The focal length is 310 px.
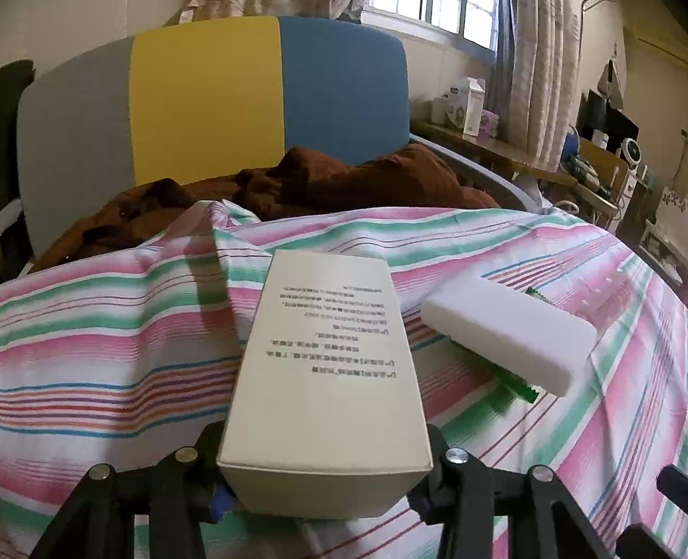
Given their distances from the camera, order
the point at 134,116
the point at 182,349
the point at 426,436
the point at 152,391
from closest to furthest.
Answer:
the point at 426,436, the point at 152,391, the point at 182,349, the point at 134,116

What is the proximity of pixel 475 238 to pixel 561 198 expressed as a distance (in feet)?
3.65

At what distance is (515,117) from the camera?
1.10m

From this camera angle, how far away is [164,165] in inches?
23.76

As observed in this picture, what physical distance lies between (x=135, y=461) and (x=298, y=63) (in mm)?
830

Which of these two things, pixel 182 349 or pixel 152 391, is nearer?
pixel 152 391

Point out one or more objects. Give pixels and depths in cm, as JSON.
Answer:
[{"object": "white foam block", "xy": [511, 335], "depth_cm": 12.9}, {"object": "printed cream carton", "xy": [322, 365], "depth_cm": 8.2}, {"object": "striped sheet", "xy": [78, 344], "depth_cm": 13.6}]

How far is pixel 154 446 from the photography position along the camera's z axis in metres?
0.10

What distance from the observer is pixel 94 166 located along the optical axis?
520 millimetres

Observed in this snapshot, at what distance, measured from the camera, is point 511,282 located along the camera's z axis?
0.24 meters

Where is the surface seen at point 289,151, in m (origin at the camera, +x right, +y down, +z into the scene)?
(-0.114, -0.282, 0.621)

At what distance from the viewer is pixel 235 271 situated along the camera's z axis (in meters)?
0.18

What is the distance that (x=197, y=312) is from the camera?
16.7cm

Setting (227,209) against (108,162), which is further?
(108,162)

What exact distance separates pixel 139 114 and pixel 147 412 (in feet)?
2.38

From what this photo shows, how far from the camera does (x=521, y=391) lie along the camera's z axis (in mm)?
141

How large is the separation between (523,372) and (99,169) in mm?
847

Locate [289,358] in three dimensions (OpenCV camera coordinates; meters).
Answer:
(-0.015, 0.022, 0.082)
